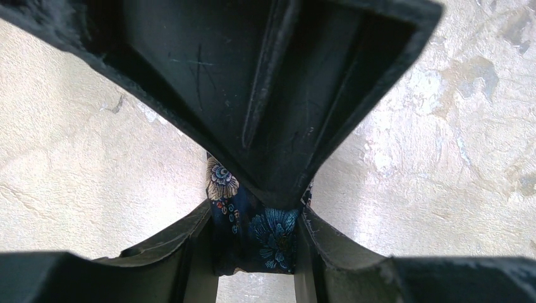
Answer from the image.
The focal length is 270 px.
measured fingertip distance to the dark navy floral fabric necktie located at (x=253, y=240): 4.3cm
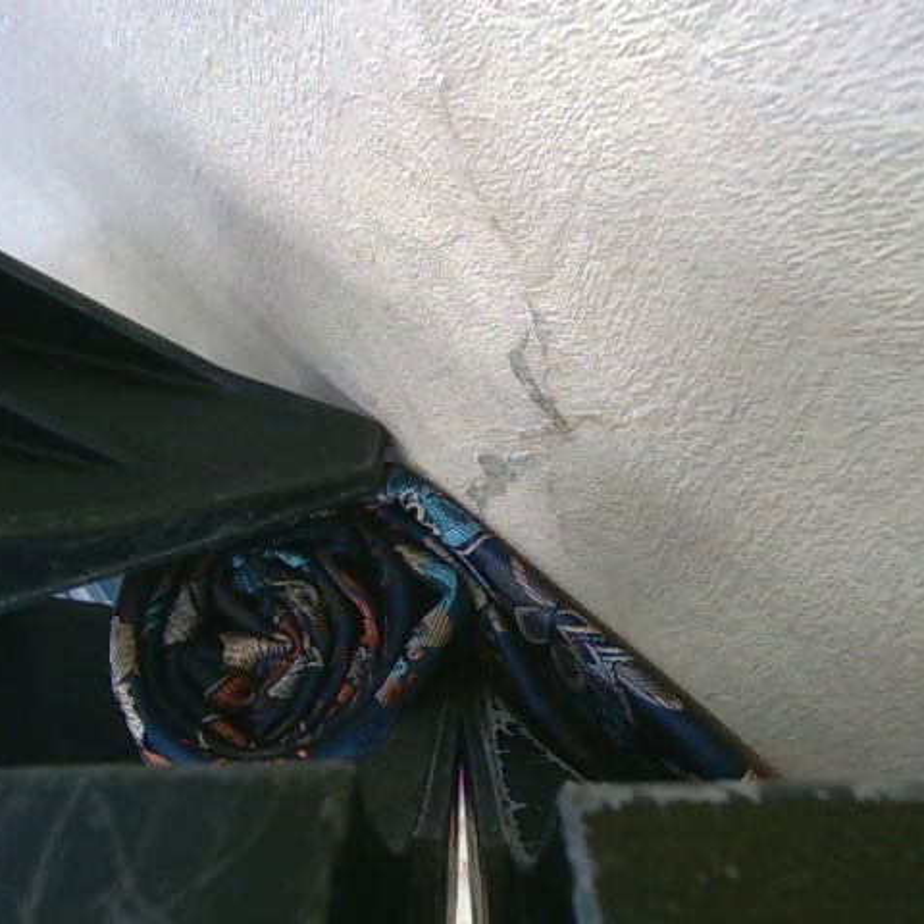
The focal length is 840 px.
measured fingertip distance to the fabric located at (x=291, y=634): 3.2cm
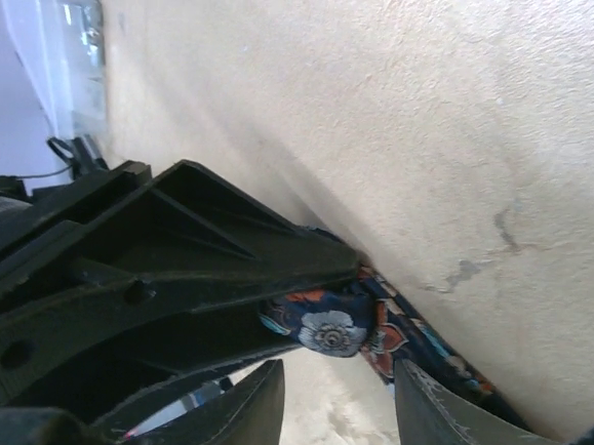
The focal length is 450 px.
measured fingertip distance to the fabric located at (x=355, y=320): 2.8cm
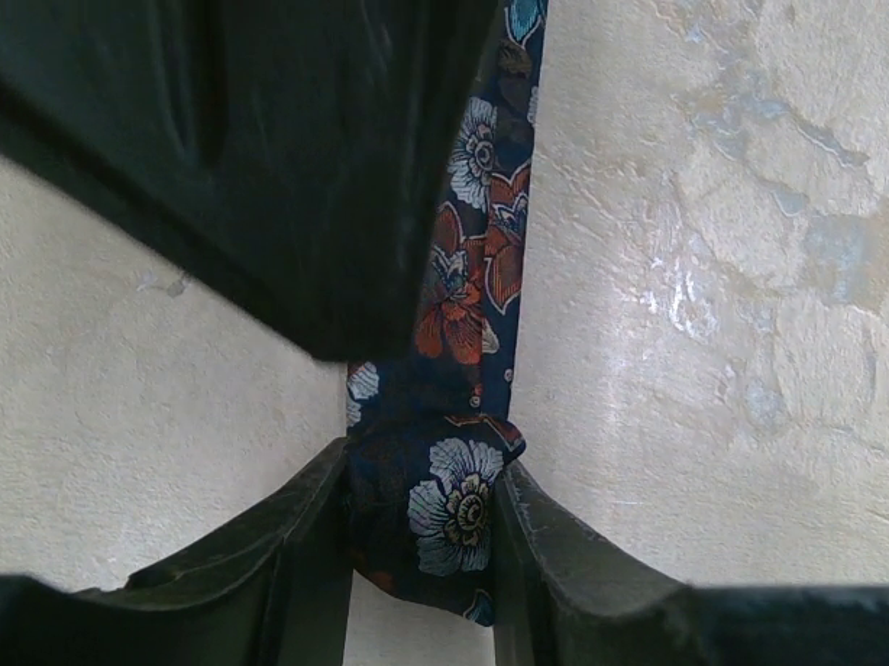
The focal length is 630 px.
measured fingertip distance to the navy fabric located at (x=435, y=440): 2.5cm
